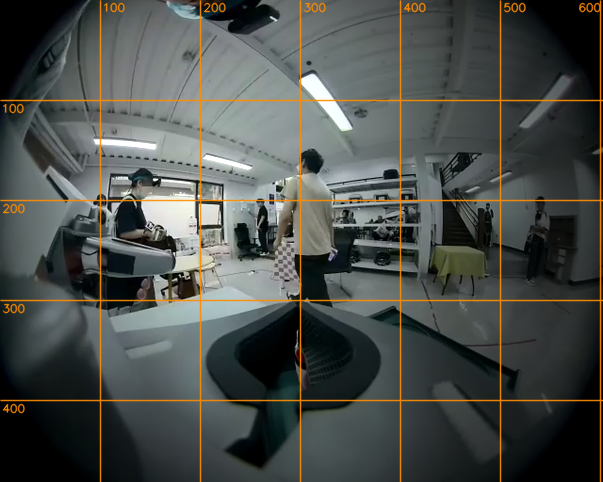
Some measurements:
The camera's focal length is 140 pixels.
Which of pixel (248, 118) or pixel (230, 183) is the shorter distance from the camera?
pixel (248, 118)
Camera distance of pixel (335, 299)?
approximately 1.9 m
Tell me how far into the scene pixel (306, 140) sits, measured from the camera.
approximately 2.9 m
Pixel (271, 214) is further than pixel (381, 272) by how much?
approximately 3.2 m
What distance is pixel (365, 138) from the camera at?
approximately 2.6 m
